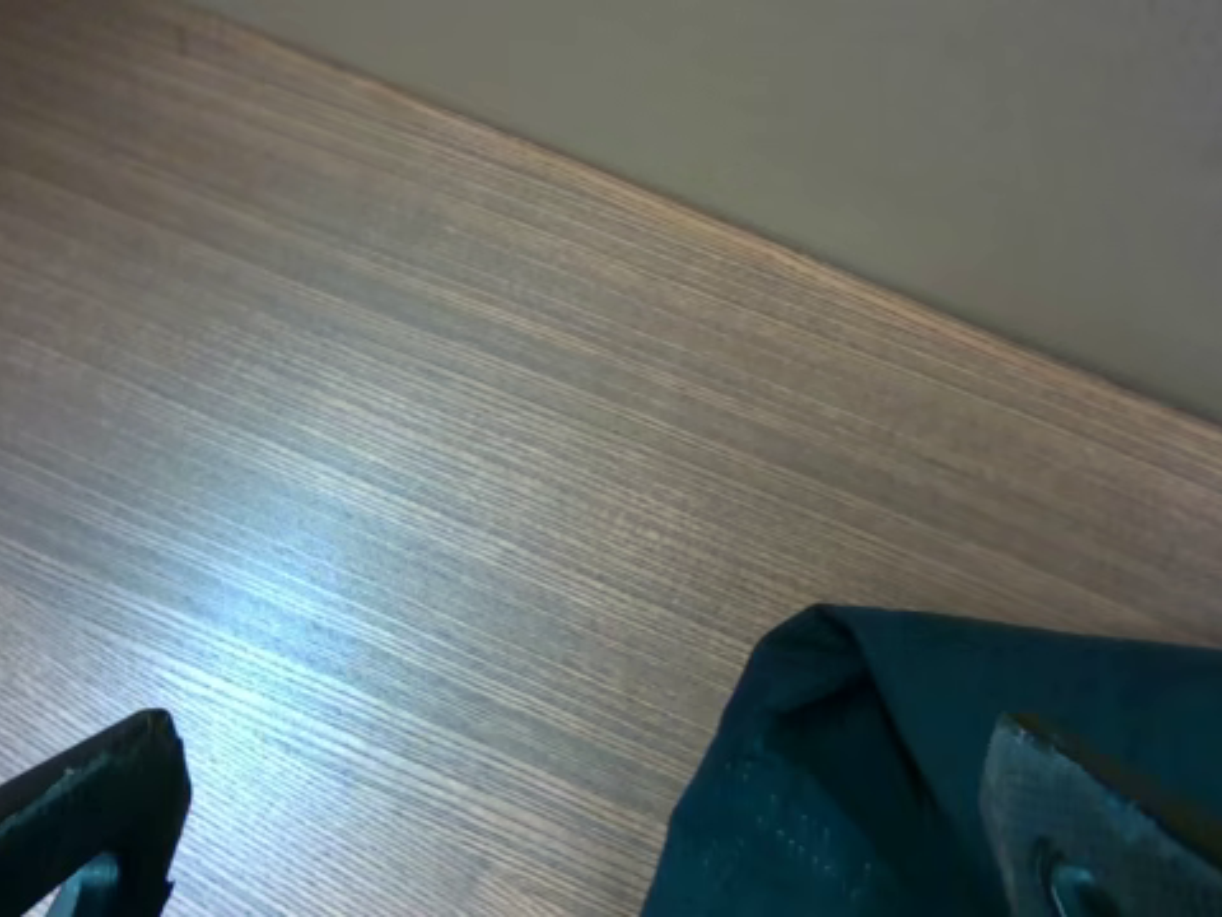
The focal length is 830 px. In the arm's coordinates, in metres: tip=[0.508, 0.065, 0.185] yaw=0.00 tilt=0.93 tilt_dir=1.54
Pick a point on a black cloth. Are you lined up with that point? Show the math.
Black cloth: pixel (826, 824)
Where the gripper would land if lowered vertically: (559, 837)
Gap right in the picture ≈ 0.072 m
Gap up in the picture ≈ 0.001 m
Picture right, in the arm's axes = (cos(yaw), sin(yaw)) = (cos(0.00), sin(0.00)) = (1.000, 0.000)
Picture up, in the arm's axes = (-sin(yaw), cos(yaw)) = (0.000, 1.000)
Move = gap right × picture right + gap up × picture up = 0.072 × (1.000, 0.000) + 0.001 × (0.000, 1.000) = (0.072, 0.001) m
New position = tip + move = (0.508, 0.065) + (0.072, 0.001) = (0.580, 0.066) m
Length of the move = √(0.072² + 0.001²) = 0.072 m
Lined up (within 0.02 m)? 0.072 ≥ 0.02, so no
